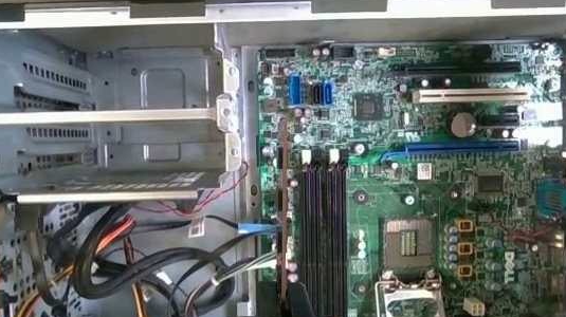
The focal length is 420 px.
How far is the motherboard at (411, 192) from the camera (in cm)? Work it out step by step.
Actual size ≈ 22.1 cm
Edge pixels: (261, 192), (534, 192)
Size in the image = 534 - 261 = 273 px
Distance from the camera = focal length * actual size / size in the image = 420 * 22.1 / 273 = 34.0 cm
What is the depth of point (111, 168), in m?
0.341
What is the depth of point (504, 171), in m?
0.333
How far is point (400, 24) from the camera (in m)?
0.276
